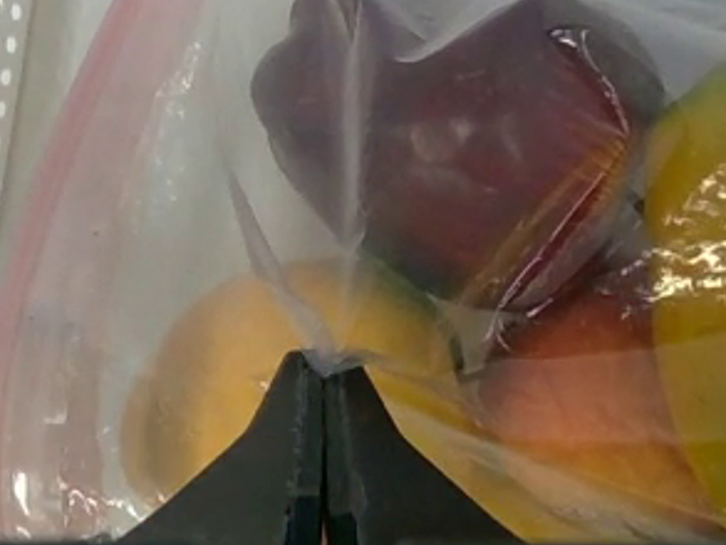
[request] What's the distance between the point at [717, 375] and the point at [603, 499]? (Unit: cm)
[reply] They're about 3.1 centimeters apart.
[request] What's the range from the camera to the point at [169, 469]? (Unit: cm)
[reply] I'd estimate 18.7 centimeters.
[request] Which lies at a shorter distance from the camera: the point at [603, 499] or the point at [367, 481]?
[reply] That would be the point at [367, 481].
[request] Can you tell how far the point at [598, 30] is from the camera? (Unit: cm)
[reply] Looks like 19.7 centimeters.
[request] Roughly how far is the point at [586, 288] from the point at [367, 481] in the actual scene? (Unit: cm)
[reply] Best guess: 9.9 centimeters.
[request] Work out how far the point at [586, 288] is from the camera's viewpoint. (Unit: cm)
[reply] 18.3 centimeters or so.
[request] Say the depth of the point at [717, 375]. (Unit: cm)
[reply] It's 17.3 centimeters away.
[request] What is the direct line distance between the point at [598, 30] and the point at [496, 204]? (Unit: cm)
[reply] Just about 4.4 centimeters.
